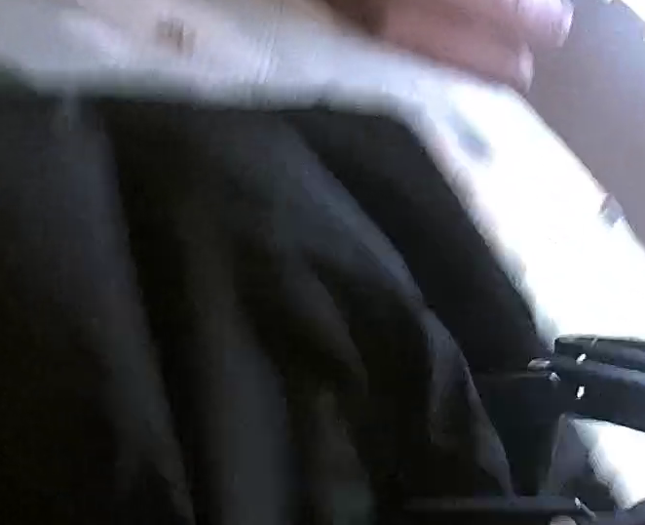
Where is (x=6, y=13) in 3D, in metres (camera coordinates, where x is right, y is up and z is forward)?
(-0.211, 0.200, 0.377)

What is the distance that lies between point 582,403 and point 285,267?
11.7cm

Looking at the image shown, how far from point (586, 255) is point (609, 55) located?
116.9 centimetres

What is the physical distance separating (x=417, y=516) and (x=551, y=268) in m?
0.529

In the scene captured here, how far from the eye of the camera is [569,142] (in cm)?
155.2

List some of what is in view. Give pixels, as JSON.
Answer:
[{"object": "large black garment", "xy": [2, 358]}]

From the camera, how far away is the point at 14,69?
0.329 metres

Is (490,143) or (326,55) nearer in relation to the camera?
(326,55)

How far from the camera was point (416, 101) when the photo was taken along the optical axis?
72.2 centimetres

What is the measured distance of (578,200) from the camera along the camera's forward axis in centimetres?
96.8

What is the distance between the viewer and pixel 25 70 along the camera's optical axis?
33.5 centimetres

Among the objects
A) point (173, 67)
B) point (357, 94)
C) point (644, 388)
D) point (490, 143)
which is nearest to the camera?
point (644, 388)

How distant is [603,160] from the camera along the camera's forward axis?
1.554m

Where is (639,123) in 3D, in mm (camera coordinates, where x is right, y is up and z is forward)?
(907, 446, 1519)

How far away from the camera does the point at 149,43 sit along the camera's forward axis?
44.3 centimetres

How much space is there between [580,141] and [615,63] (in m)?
0.318

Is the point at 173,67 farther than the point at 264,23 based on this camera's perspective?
No

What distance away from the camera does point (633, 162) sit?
1.527m
